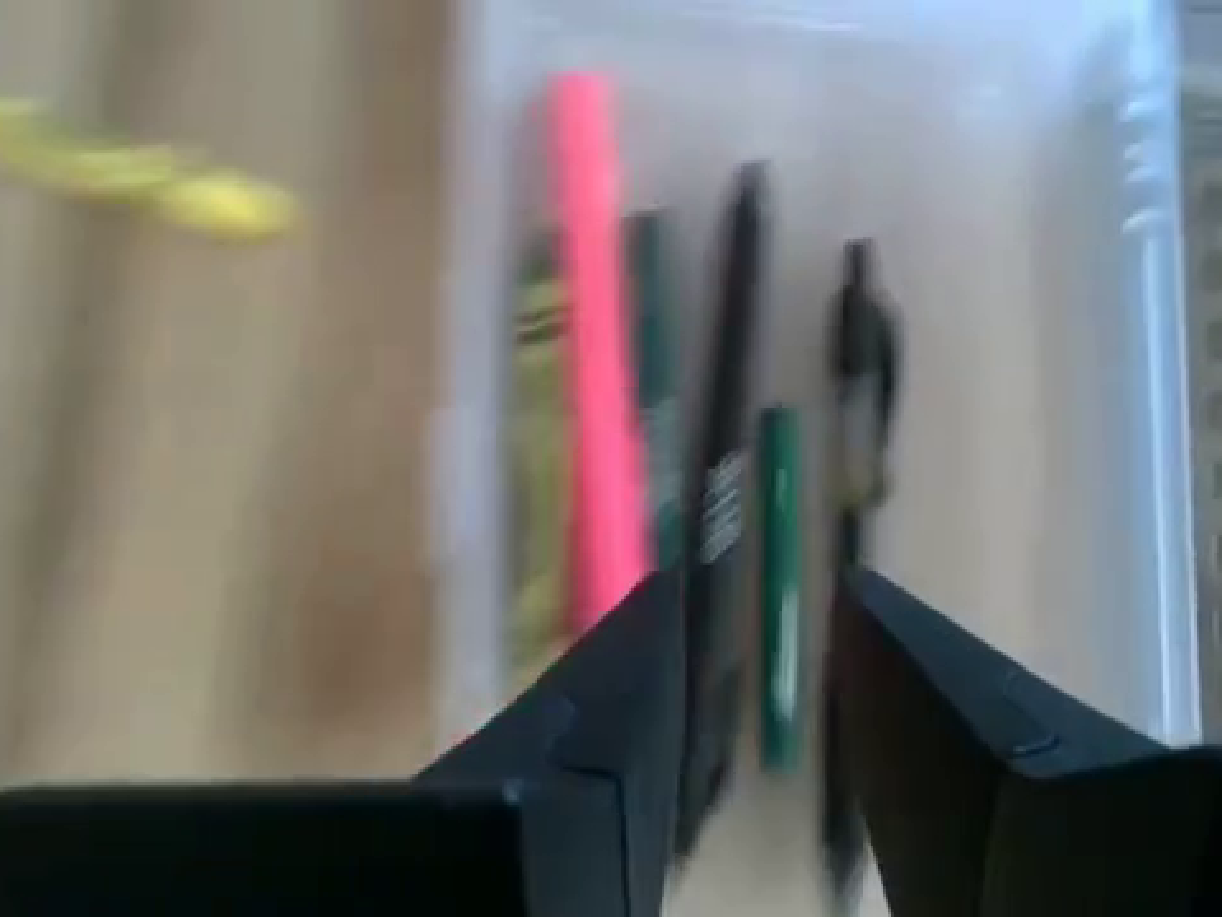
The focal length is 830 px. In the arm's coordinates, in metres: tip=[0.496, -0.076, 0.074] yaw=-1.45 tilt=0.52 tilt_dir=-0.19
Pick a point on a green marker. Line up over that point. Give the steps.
Green marker: at (780, 431)
Going straight down, the gripper lands at: (673, 590)
Gap right in the picture ~ 0.020 m
Gap up in the picture ~ 0.032 m
Picture right, in the arm's axes = (cos(yaw), sin(yaw)) = (cos(-1.45), sin(-1.45)) = (0.121, -0.993)
Picture up, in the arm's axes = (-sin(yaw), cos(yaw)) = (0.993, 0.121)
Move = gap right * picture right + gap up * picture up = 0.020 * (0.121, -0.993) + 0.032 * (0.993, 0.121) = (0.034, -0.016) m
New position = tip + move = (0.496, -0.076) + (0.034, -0.016) = (0.530, -0.092) m
Distance to move = sqrt(0.034**2 + (-0.016)**2) = 0.038 m
Lined up to begin with (within 0.02 m)? 0.038 >= 0.02, so no
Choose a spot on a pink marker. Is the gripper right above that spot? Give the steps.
Pink marker: at (612, 561)
Going straight down, the gripper lands at: (673, 590)
Gap right in the picture ~ -0.013 m
Gap up in the picture ~ 0.006 m
Picture right, in the arm's axes = (cos(yaw), sin(yaw)) = (cos(-1.45), sin(-1.45)) = (0.121, -0.993)
Picture up, in the arm's axes = (-sin(yaw), cos(yaw)) = (0.993, 0.121)
Move = gap right * picture right + gap up * picture up = -0.013 * (0.121, -0.993) + 0.006 * (0.993, 0.121) = (0.004, 0.014) m
New position = tip + move = (0.496, -0.076) + (0.004, 0.014) = (0.500, -0.062) m
Distance to move = sqrt(0.004**2 + 0.014**2) = 0.015 m
Lined up (within 0.02 m)? 0.015 < 0.02, so yes
